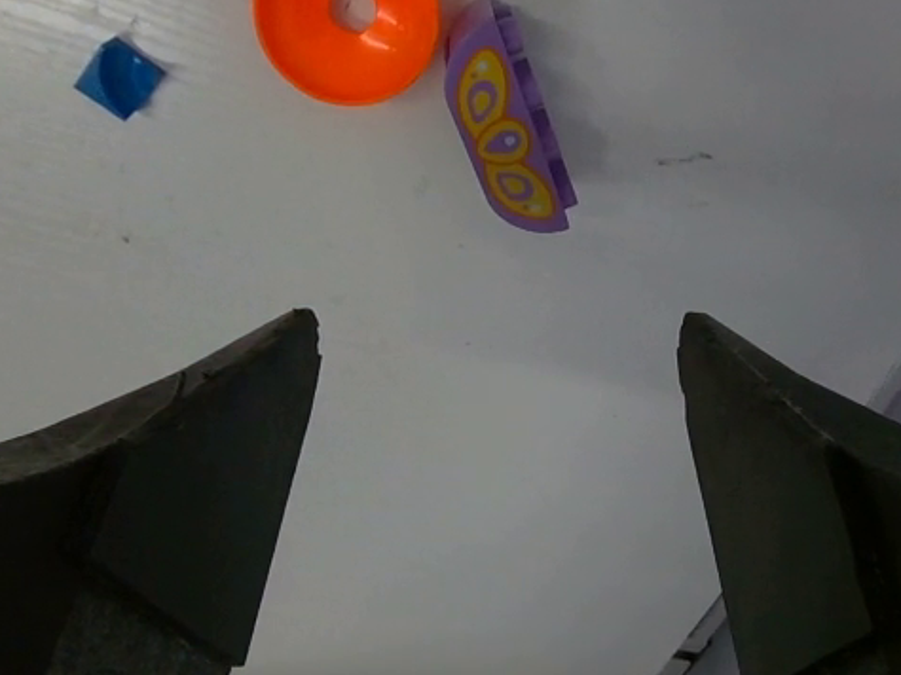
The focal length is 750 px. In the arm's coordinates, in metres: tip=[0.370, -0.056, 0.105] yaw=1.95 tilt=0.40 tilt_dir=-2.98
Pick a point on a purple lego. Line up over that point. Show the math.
Purple lego: pixel (496, 101)
Spot straight below the gripper: (484, 196)
Error right in the picture ~ 0.004 m
Error up in the picture ~ 0.026 m
Picture right, in the arm's axes = (cos(yaw), sin(yaw)) = (cos(1.95), sin(1.95)) = (-0.370, 0.929)
Picture up, in the arm's axes = (-sin(yaw), cos(yaw)) = (-0.929, -0.370)
Move = error right * picture right + error up * picture up = 0.004 * (-0.370, 0.929) + 0.026 * (-0.929, -0.370) = (-0.026, -0.006) m
Goal = tip + move = (0.370, -0.056) + (-0.026, -0.006) = (0.344, -0.062) m
Distance to move = sqrt((-0.026)**2 + (-0.006)**2) = 0.027 m
Lined up before the move (within 0.02 m)? 0.027 >= 0.02, so no
